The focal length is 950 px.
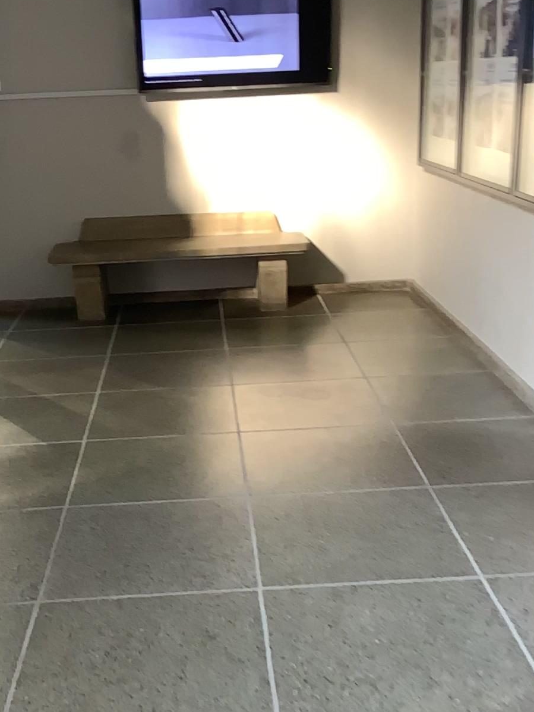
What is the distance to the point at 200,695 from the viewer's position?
2.39 metres

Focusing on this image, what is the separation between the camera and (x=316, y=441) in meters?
4.06

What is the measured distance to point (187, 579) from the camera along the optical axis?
2.96 m

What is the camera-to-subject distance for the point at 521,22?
4.24 m

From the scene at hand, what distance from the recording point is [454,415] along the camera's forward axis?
14.1ft

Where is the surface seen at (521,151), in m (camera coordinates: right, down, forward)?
(1.12, -0.90, 4.31)

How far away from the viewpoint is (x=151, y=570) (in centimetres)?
301

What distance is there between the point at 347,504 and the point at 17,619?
4.21ft

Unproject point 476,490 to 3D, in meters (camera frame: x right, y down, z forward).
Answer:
(0.78, 0.50, 3.55)

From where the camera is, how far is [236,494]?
357cm

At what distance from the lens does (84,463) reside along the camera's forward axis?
3900 mm

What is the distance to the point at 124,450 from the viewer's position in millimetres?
4021

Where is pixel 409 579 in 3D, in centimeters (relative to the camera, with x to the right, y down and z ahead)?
(44, 69, 294)
